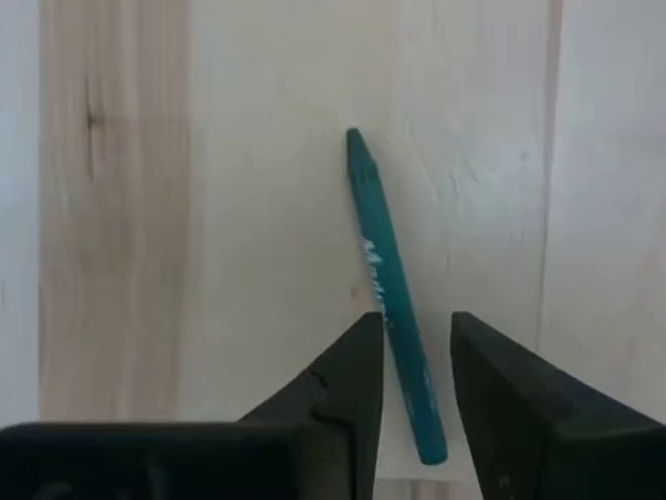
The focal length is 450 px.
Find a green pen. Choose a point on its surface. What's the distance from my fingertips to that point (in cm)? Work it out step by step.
Where the fingertips would meet: pixel (418, 330), depth ≈ 10.9 cm
Green pen: pixel (382, 264), depth ≈ 11.4 cm
Forward = object depth − fingertip depth = 11.4 − 10.9 = 0.5 cm
Right of the fingertips ≈ -0.9 cm
Down from the fingertips ≈ -1.6 cm
Straight-line distance = √(forward² + right² + down²) = √(0.5² + (-0.9)² + (-1.6)²) = 1.9 cm
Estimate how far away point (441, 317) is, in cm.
11.8
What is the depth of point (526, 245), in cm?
11.8
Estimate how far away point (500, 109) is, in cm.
11.7
